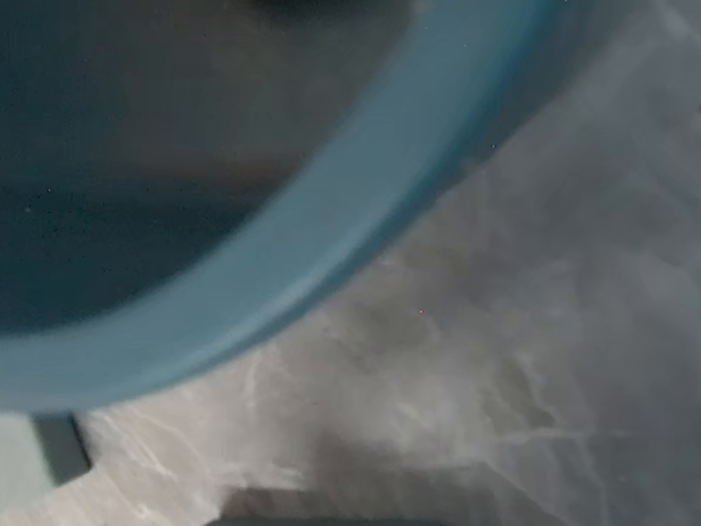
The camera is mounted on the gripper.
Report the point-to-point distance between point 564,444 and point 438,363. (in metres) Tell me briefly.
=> I'd say 0.021 meters.
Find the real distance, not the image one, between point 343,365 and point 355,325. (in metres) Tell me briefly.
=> Straight line: 0.007 meters.
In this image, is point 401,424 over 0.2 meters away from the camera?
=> No.
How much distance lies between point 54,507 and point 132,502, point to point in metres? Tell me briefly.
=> Around 0.022 meters.
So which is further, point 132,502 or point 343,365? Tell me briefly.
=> Point 132,502, by depth.
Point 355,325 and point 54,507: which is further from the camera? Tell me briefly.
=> Point 54,507 is deeper.
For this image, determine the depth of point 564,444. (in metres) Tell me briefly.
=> Depth: 0.099 meters.
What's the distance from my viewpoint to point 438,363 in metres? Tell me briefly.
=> That's 0.106 meters.
